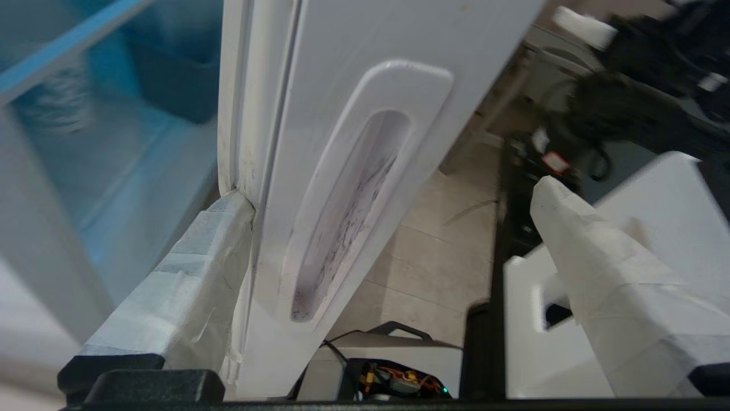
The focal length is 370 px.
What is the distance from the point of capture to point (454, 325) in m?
1.39

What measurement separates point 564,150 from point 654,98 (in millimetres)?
128

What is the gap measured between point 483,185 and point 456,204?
24.8 centimetres

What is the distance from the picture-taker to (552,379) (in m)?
0.35

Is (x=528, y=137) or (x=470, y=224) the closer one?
(x=528, y=137)

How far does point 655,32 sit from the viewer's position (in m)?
0.48

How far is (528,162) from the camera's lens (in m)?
0.61

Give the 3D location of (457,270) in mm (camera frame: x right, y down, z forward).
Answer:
(386, 245, 1534)

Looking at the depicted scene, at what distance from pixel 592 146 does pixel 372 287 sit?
93.8cm

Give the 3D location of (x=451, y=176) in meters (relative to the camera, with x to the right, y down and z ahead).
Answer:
(0.434, -0.174, 1.841)

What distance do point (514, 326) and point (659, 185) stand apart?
8.19 inches

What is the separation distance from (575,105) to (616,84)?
5.9 centimetres

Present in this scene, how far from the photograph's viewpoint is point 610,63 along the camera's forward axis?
523 millimetres

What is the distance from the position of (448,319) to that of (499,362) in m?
1.02

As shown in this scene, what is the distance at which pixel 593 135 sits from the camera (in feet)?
1.80

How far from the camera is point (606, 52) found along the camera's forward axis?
1.694 feet

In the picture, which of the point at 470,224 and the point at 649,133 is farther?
the point at 470,224

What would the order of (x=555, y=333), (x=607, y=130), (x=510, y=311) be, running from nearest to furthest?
(x=555, y=333)
(x=510, y=311)
(x=607, y=130)

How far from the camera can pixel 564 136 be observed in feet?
1.88

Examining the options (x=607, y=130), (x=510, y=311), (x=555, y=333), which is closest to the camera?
(x=555, y=333)

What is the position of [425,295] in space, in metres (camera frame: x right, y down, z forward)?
(0.237, 0.324, 1.422)

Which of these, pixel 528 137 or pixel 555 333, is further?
pixel 528 137

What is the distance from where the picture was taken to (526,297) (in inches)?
16.95
